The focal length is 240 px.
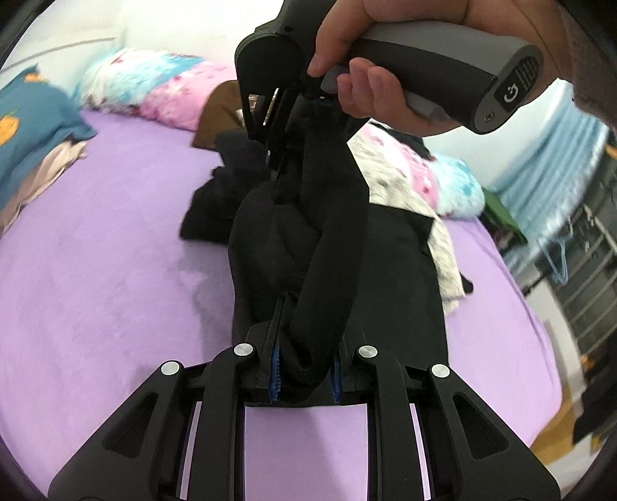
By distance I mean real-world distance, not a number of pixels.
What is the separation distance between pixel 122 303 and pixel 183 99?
636 millimetres

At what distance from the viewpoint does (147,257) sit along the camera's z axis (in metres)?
0.312

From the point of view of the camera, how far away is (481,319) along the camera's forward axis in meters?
0.549

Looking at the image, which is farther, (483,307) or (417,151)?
(417,151)

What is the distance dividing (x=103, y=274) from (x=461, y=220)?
1361 mm

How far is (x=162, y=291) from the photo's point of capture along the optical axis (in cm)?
28.9

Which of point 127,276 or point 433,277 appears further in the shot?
point 433,277

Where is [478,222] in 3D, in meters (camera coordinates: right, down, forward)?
(1.012, -0.169, 1.129)

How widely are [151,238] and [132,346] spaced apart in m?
0.183

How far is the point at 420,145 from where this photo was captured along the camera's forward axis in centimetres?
109.0

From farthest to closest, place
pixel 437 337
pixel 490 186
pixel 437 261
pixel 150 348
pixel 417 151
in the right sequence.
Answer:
pixel 490 186 > pixel 417 151 > pixel 437 261 > pixel 437 337 > pixel 150 348

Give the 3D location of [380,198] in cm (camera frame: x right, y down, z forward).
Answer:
(17.1, -12.1, 51.9)

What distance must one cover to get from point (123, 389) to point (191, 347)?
0.112 metres

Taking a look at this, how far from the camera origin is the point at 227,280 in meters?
0.331

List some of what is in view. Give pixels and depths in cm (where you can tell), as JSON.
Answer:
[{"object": "flat brown cloth", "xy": [218, 112]}, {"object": "soft purple bedspread", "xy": [108, 239], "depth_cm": 30.2}, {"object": "large black knit garment", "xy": [332, 247]}]

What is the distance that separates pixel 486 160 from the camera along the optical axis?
50.00 inches

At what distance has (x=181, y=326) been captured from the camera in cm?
26.8

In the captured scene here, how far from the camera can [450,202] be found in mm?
962
